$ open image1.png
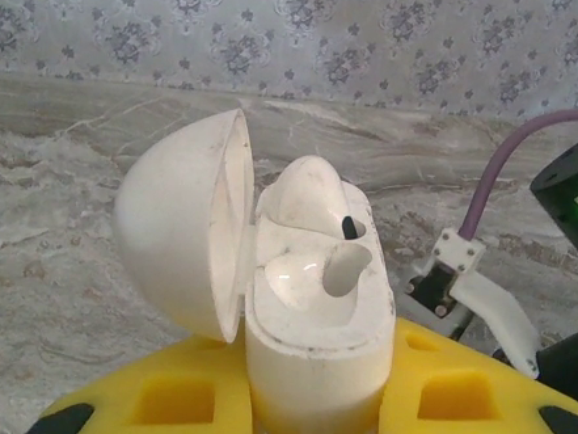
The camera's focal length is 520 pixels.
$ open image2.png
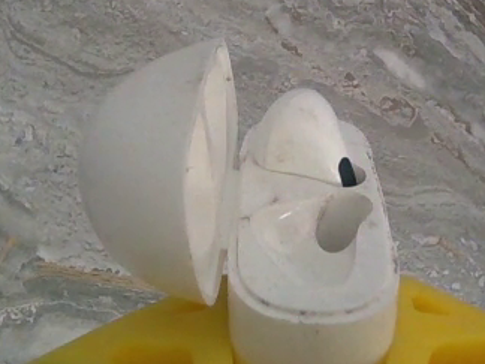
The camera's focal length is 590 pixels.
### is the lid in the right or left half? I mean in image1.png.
left

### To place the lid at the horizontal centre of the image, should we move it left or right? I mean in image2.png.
right

